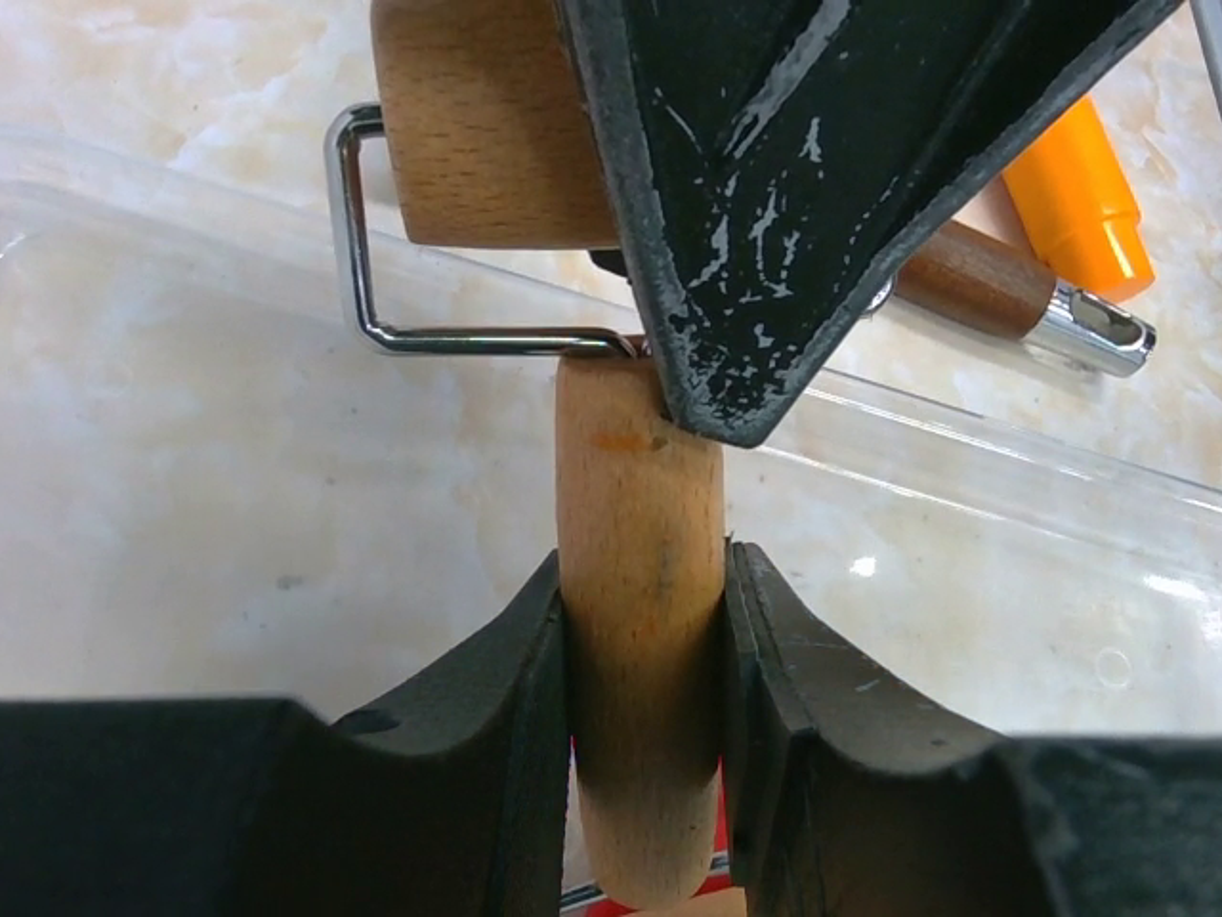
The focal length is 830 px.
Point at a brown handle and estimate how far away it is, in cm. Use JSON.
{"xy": [969, 277], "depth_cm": 23.9}
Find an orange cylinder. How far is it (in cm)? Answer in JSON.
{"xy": [1064, 176], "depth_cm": 25.9}
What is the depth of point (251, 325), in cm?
21.0
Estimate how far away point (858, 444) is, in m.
0.235
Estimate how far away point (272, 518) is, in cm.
19.4
